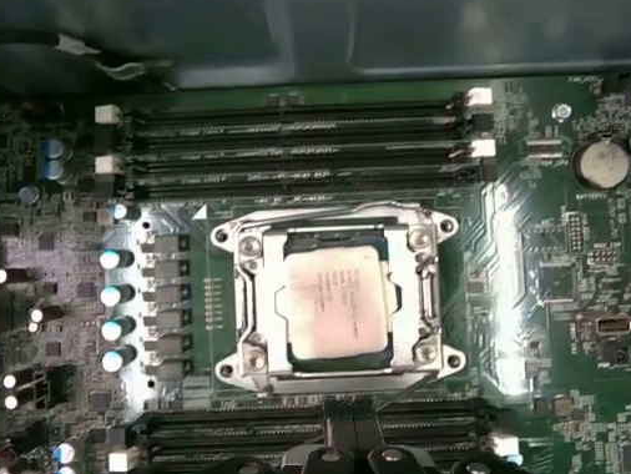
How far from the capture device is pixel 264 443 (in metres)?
0.203

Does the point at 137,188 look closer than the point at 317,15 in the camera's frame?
No

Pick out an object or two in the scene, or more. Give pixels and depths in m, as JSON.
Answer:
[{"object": "cpu", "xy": [337, 303], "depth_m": 0.198}, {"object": "motherboard socket", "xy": [424, 285], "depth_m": 0.200}]

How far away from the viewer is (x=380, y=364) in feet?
0.660

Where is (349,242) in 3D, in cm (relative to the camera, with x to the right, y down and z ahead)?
(1.4, 0.2, 20.2)

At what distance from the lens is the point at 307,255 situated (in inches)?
7.83

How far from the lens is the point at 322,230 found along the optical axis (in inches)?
7.98

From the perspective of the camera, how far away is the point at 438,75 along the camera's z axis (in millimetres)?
205

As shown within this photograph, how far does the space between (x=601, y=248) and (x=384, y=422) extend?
0.381 ft

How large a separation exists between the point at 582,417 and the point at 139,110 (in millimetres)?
225

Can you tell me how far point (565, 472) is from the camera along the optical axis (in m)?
0.204

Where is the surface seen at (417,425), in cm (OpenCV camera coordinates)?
(4.1, 7.7, 20.1)

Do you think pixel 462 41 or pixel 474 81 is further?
pixel 474 81

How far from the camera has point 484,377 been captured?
20.5 cm

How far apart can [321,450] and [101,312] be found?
13.2cm

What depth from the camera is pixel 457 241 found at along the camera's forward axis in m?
0.207

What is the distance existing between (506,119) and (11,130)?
0.695 feet
